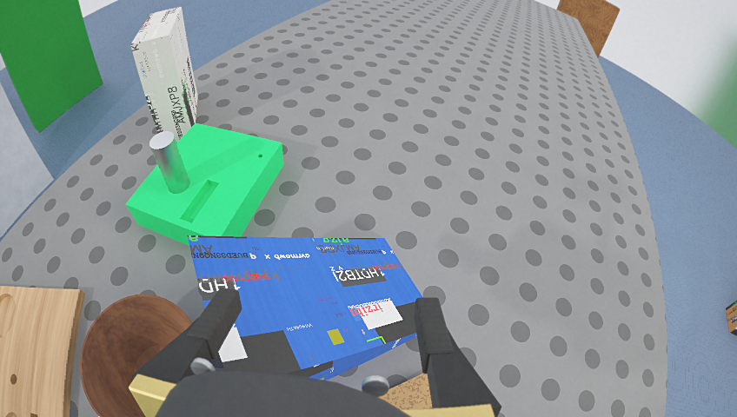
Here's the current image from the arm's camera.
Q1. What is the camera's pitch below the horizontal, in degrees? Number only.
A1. 50

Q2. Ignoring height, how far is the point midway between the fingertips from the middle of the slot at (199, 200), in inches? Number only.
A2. 6.0

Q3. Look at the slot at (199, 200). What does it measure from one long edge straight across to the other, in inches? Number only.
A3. 0.5

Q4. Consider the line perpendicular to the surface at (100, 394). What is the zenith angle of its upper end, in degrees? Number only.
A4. 59

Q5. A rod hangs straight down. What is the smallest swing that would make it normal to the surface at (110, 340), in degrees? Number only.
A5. 58

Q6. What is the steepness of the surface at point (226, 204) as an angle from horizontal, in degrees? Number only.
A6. 0

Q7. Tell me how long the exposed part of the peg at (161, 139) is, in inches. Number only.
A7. 1.9

